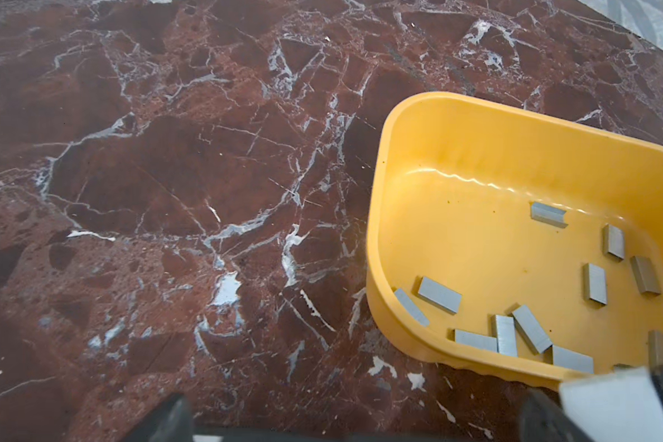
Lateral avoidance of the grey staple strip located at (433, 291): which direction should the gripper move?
left
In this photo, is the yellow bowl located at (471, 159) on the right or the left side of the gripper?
right
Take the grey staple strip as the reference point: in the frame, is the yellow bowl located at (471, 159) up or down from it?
up
